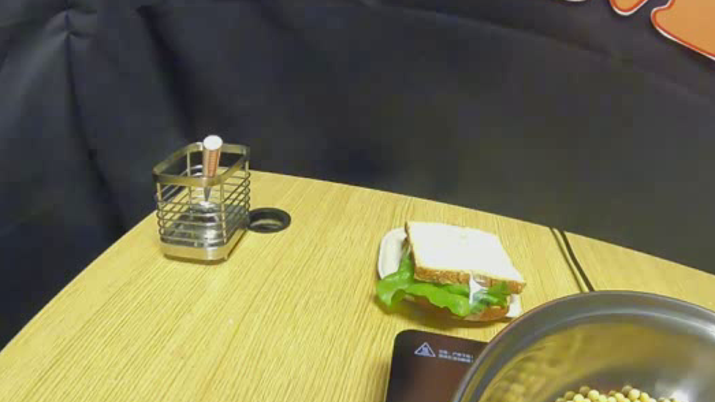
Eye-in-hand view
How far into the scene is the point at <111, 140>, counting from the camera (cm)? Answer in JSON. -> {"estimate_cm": 65.8}
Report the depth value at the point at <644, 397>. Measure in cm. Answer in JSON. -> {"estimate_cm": 19.7}
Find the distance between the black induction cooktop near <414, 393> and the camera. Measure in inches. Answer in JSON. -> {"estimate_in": 8.9}
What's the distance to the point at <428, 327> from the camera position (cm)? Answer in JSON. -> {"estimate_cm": 39.2}
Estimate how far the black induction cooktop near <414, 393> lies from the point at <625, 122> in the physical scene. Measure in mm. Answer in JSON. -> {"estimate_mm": 546}
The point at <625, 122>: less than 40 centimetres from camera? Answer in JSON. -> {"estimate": false}
